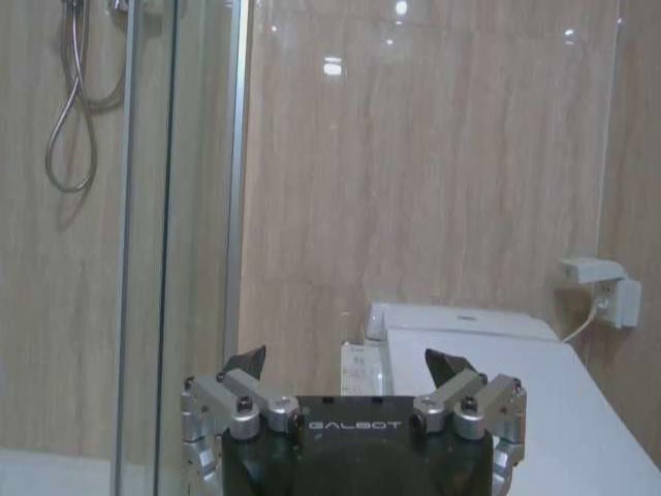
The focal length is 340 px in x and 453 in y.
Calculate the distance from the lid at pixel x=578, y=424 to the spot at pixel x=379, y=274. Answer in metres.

0.552 metres

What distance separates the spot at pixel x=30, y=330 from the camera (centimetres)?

97.9 centimetres

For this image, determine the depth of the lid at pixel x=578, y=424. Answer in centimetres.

51.7 centimetres

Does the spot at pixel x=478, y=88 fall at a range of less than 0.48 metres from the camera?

no

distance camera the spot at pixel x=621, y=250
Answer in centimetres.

89.8 centimetres

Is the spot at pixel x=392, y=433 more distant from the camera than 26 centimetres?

no

